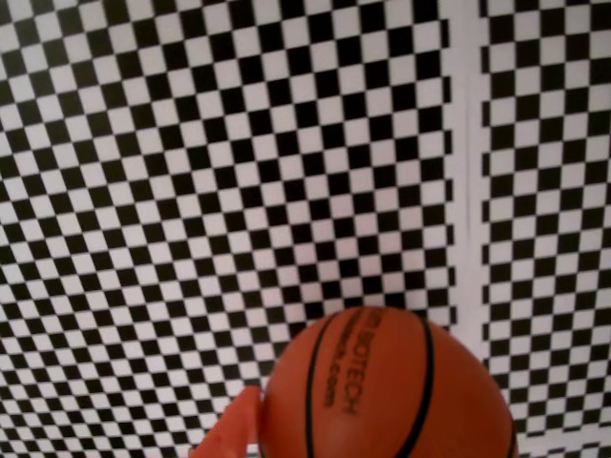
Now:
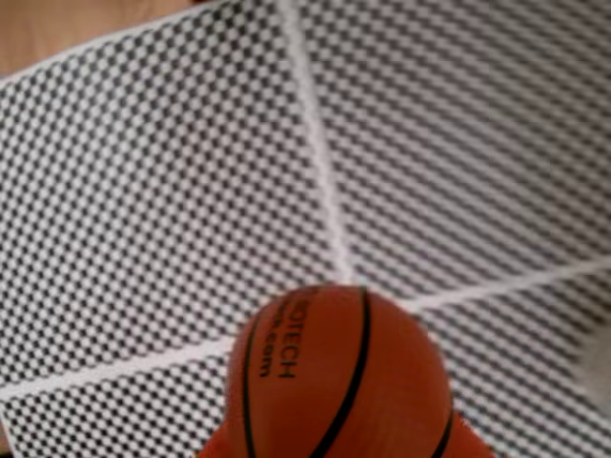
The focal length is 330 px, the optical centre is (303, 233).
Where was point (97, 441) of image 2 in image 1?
out of view
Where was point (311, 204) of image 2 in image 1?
[430, 291]
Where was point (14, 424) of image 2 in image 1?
out of view
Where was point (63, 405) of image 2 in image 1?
out of view
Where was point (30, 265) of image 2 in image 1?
out of view
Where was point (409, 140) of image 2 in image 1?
out of view
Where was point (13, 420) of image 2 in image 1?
out of view
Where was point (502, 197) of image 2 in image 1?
out of view
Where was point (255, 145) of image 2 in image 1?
[334, 164]
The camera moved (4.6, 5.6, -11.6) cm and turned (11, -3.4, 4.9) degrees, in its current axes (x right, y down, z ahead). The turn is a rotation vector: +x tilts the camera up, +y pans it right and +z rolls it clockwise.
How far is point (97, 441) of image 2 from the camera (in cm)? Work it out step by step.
In image 1: out of view, so can't triangulate
Depth by eye ≈ 25.4 cm
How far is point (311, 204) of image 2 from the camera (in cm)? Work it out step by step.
In image 1: (430, 291)
Lens distortion: small
Without the rotation = (430, 291) rotated by (-11, 3.4, -4.9) degrees = (468, 349)
Disparity in x = 468 - 311 = 157 px
Pixels from centre = 468 - 303 = 165 px
Depth = (focal length * move right - pixels from centre * move ahead) / disparity = (330 * 4.6 - 165 * (-11.6)) / 157 = (1518 - (-1914)) / 157 = 3432 / 157 = 21.9 cm
